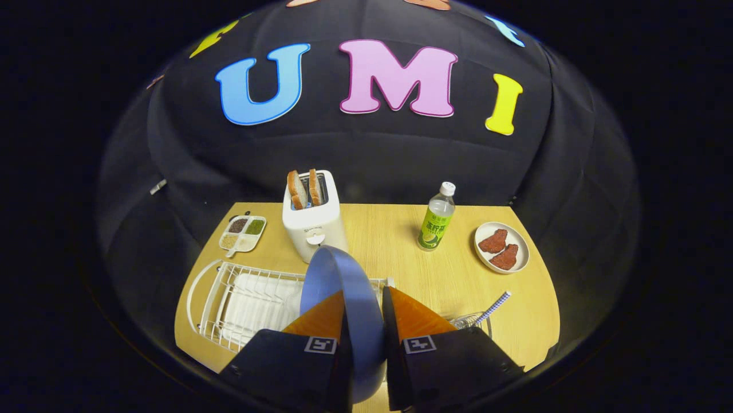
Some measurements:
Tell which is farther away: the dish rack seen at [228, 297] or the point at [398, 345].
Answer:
From the camera's viewpoint, the farther of the dish rack seen at [228, 297] and the point at [398, 345] is the dish rack seen at [228, 297].
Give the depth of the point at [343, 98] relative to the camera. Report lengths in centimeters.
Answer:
The camera sees the point at [343, 98] at a depth of 43.3 centimeters.
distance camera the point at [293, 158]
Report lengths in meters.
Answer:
The depth of the point at [293, 158] is 0.562 meters.
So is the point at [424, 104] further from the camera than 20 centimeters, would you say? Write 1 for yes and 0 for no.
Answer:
1
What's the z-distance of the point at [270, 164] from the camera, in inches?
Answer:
From where the picture was taken, the point at [270, 164] is about 22.4 inches away.
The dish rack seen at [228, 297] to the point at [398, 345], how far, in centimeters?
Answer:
Going straight from the dish rack seen at [228, 297] to the point at [398, 345] covers 49.5 centimeters.
